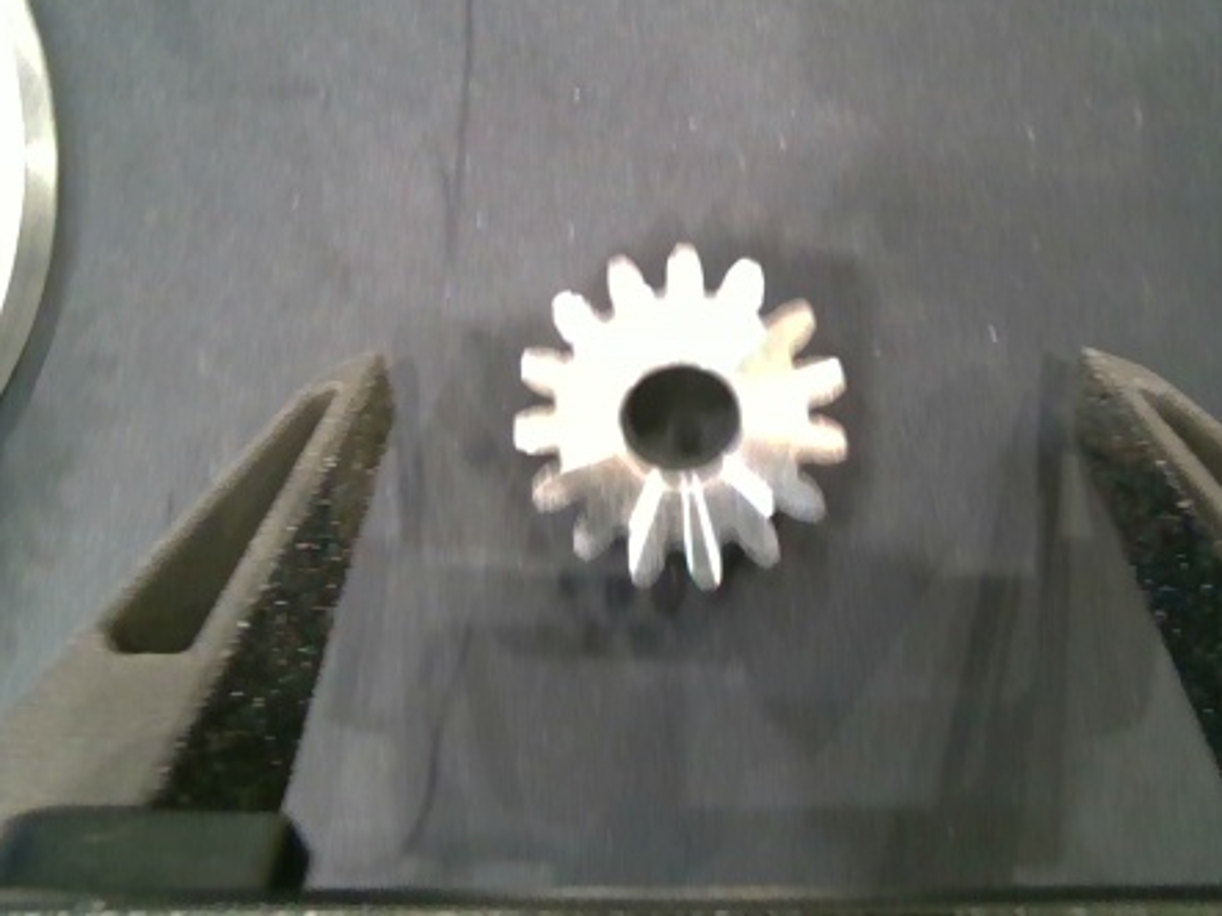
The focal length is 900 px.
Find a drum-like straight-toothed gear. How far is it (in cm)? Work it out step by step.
Location: (679, 431)
Edges: (675, 546), (688, 246)
Span in pixels = √((688 − 675)² + (546 − 246)²) = 300 px
True span ≈ 3.8 cm
Depth = focal length × true span ÷ span in pixels = 900 × 3.8 ÷ 300 = 11.4 cm
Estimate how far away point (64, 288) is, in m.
0.141
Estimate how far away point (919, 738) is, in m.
0.142
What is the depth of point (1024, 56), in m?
0.132
